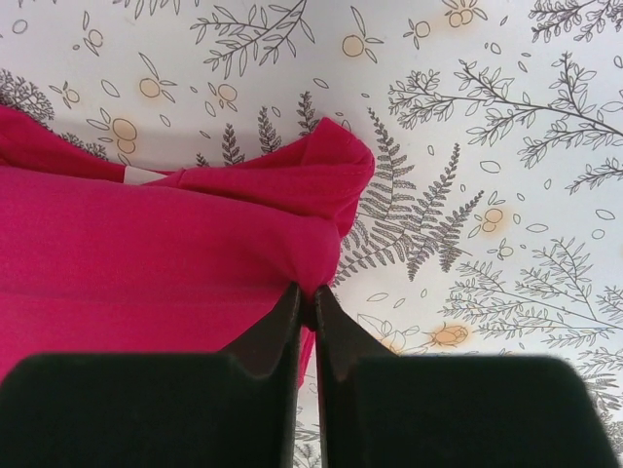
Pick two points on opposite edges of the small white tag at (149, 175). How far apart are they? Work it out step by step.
Physical span ≈ 1.8 cm
Endpoints: (125, 175), (163, 175)
Span in the image = 163 - 125 = 38 px
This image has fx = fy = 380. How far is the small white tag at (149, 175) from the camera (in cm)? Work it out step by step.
Depth = focal length × physical span / span in the image = 380 × 1.8 / 38 = 18.0 cm
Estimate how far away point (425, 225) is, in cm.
19.4
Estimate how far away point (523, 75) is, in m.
0.156
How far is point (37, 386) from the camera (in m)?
0.032
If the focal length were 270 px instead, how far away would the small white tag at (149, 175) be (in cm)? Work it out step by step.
Depth = focal length × physical span / span in the image = 270 × 1.8 / 38 = 12.8 cm
